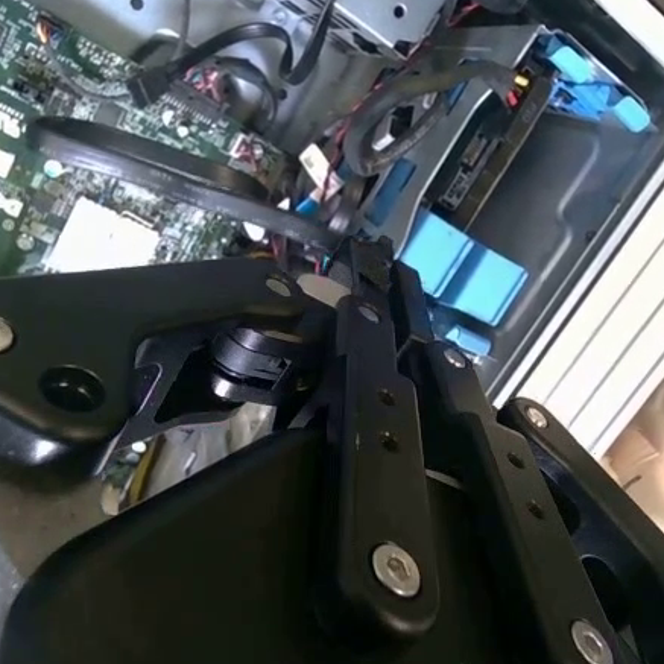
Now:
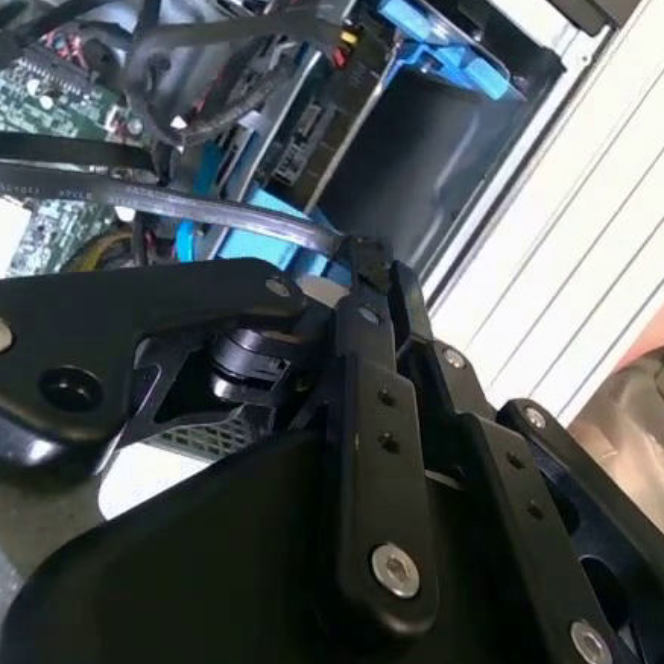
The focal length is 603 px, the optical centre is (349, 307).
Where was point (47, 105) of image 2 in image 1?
[183, 134]
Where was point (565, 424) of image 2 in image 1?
[622, 427]
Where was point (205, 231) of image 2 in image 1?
hidden
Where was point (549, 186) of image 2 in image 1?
hidden
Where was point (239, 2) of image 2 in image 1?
[391, 44]
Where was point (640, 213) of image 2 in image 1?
out of view
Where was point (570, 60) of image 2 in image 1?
out of view
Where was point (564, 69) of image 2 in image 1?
out of view
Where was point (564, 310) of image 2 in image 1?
[625, 318]
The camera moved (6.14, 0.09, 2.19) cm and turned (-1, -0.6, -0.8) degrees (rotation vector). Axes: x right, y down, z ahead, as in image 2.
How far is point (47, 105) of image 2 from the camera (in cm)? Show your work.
In image 1: (183, 134)
Lens distortion: small
Without the rotation = (183, 134) rotated by (1, 0.6, 0.8) degrees = (191, 121)
Disparity in x = 191 - 47 = 144 px
Pixels from centre = 191 - 349 = -158 px
Depth = (focal length · move right - pixels from centre · move ahead) / disparity = (603 · 6.14 - (-158) · 2.19) / 144 = (3702.42 - (-346.02)) / 144 = 4048.44 / 144 = 28.1 cm
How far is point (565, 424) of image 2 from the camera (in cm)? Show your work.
In image 1: (622, 427)
Lens distortion: small
Without the rotation = (622, 427) rotated by (1, 0.6, 0.8) degrees = (627, 420)
Disparity in x = 627 - 565 = 62 px
Pixels from centre = 627 - 349 = 278 px
Depth = (focal length · move right - pixels from centre · move ahead) / disparity = (603 · 6.14 - 278 · 2.19) / 62 = (3702.42 - 608.82) / 62 = 3093.6 / 62 = 49.9 cm
